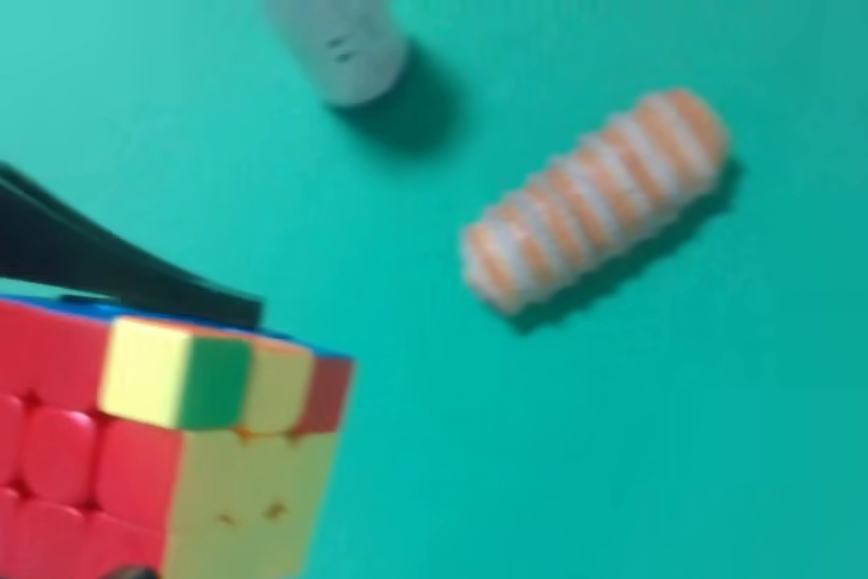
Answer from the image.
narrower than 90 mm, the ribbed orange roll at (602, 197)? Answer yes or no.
Yes
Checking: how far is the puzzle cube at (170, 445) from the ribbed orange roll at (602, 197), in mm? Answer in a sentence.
The segment joining the puzzle cube at (170, 445) and the ribbed orange roll at (602, 197) has a length of 318 mm.
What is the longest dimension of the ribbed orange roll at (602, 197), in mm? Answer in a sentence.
The physical length of the ribbed orange roll at (602, 197) comes to roughly 148 mm.
